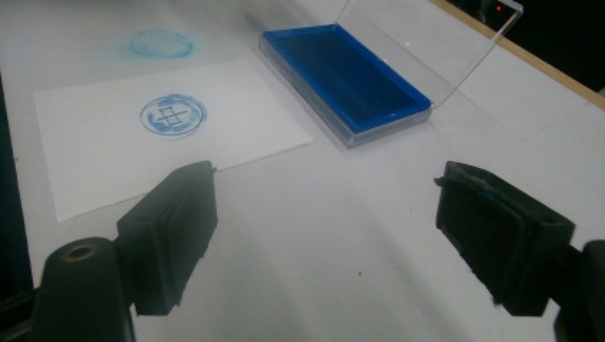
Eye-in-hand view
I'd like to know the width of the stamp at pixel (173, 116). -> 4.1 cm.
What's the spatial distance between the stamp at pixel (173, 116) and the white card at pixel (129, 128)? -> 2.8 cm.
